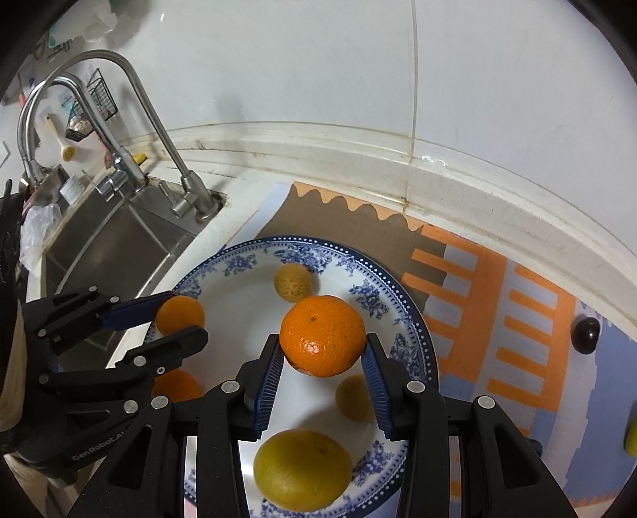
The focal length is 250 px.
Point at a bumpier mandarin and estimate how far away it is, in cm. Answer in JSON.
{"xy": [322, 335], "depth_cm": 9.9}
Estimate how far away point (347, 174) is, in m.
0.23
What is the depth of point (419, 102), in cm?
14.1
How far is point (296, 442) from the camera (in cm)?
9.3
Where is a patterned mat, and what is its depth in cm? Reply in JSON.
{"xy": [497, 318], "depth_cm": 14.3}
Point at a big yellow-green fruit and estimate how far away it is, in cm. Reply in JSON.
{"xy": [303, 468], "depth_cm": 8.1}
